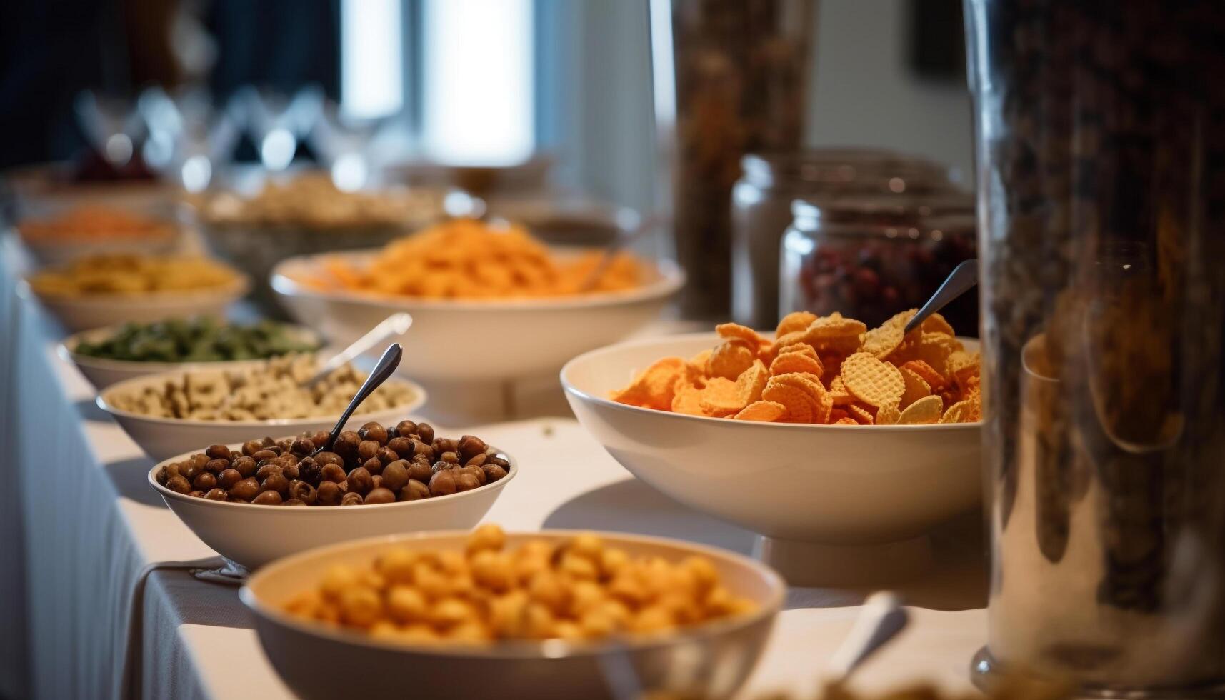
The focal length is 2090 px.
What's the distance to the bowl of green snack at (181,346) from the camera position?
Answer: 61.7 inches
Let me know the depth of the bowl of orange snack mix at (800,433).
Answer: 41.9 inches
please estimate depth for the orange snack pile at (517,591)
Answer: 36.3 inches
Which of the bowl of brown nuts at (328,487) and point (1148,201) is at the greater distance from the camera?
Answer: the bowl of brown nuts at (328,487)
Depth check: which is nearer the camera, point (1021,121) or the large white serving bowl at (786,472)?
Answer: point (1021,121)
How far is the bowl of orange snack mix at (800,433) located from the bowl of green snack at (181,346)?
Answer: 25.8 inches
Okay, point (726,151) versus point (766,383): which one's closer to the camera?
Answer: point (766,383)
How far is the large white serving bowl at (786,472) from the bowl of brown nuts at (328,487)?
Answer: 9.3 inches
